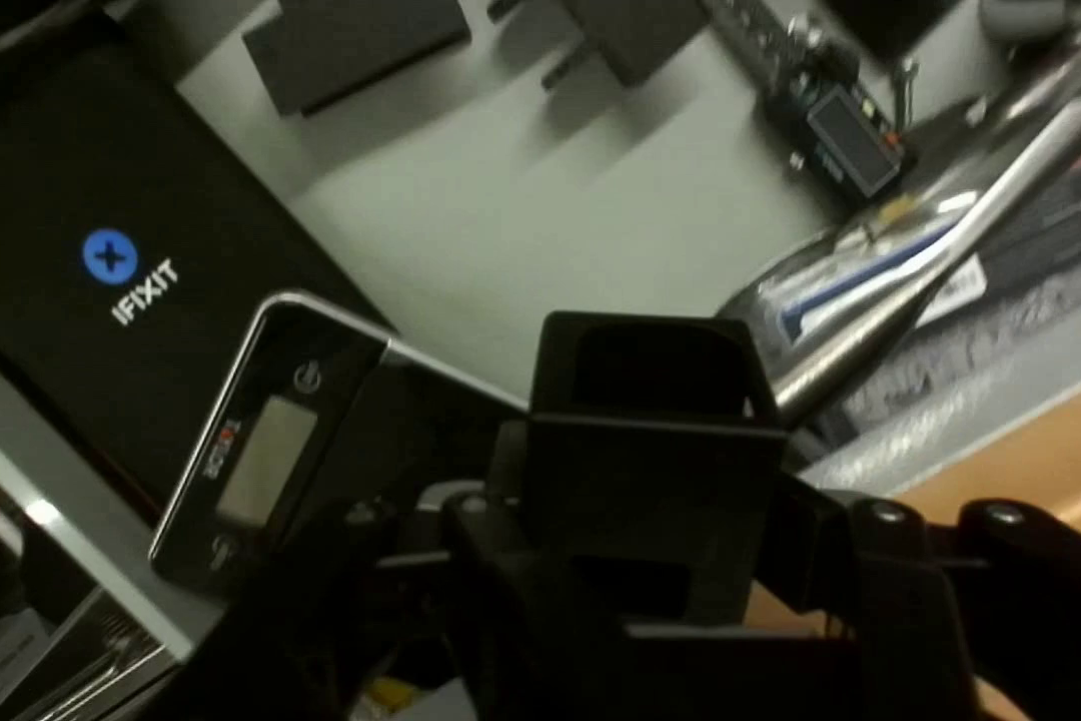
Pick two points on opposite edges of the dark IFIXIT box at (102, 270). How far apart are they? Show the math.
Real span ≈ 13.9 cm
Endpoints: (1, 367), (229, 151)
Apparent span = √((229 - 1)² + (367 - 151)²) = 314 px
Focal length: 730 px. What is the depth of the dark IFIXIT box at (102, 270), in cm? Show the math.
Distance from the camera = focal length × real span / apparent span = 730 × 13.9 / 314 = 32.3 cm
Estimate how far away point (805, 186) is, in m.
0.30
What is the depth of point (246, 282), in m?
0.30
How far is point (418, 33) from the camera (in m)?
0.26
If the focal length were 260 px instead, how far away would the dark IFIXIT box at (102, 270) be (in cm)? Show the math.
Distance from the camera = focal length × real span / apparent span = 260 × 13.9 / 314 = 11.5 cm
